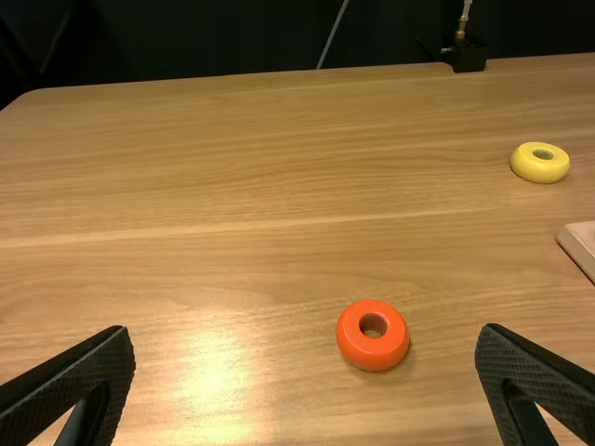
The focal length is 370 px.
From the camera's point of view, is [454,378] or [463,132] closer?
[454,378]

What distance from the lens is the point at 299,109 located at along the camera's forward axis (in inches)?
18.65

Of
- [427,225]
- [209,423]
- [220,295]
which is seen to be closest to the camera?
[209,423]

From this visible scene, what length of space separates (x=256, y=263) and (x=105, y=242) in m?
0.133

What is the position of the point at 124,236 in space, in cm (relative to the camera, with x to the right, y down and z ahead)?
(-15.1, 1.3, 31.0)

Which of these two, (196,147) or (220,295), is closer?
(220,295)

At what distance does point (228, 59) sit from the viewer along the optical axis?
62.6 centimetres

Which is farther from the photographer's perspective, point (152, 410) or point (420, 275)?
point (420, 275)

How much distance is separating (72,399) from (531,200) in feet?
1.179

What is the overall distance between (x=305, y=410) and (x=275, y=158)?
10.12 inches

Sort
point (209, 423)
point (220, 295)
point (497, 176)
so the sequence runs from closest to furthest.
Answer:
1. point (209, 423)
2. point (220, 295)
3. point (497, 176)

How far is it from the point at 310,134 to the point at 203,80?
24.3 centimetres

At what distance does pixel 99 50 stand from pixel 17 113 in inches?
6.88

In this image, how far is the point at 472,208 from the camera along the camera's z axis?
0.316m

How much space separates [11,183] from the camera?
37.8 cm

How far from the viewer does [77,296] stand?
0.868ft

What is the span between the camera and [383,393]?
0.670 feet

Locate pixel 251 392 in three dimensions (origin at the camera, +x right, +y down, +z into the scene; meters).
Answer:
(-0.028, 0.099, 0.208)

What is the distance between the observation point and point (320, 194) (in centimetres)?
34.1

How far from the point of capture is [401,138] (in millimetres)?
407

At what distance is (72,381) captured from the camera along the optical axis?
6.4cm

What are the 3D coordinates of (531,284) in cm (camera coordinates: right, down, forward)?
(16.2, 4.5, 25.4)

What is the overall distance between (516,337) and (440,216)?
0.249 metres
